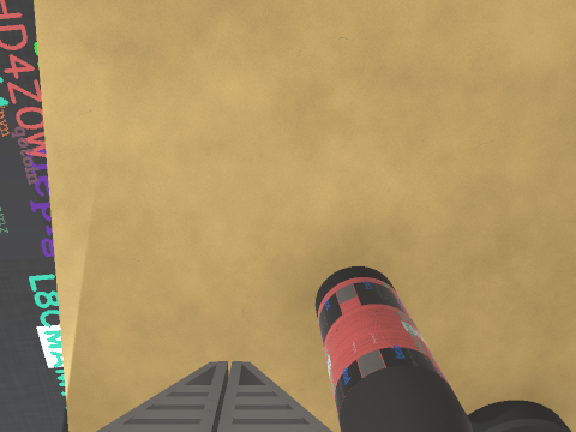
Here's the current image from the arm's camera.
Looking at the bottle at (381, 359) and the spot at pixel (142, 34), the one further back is the spot at pixel (142, 34).
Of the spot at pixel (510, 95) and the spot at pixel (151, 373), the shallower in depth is the spot at pixel (510, 95).
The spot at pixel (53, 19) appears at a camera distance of 22.5 centimetres.
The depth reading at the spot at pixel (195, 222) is 26.3 centimetres.
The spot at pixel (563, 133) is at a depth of 25.7 centimetres.
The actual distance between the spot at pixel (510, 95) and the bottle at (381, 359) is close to 15.8 centimetres.
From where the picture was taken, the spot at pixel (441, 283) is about 28.4 centimetres away.
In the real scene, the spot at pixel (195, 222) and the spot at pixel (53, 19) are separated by 12.6 centimetres, point to point.
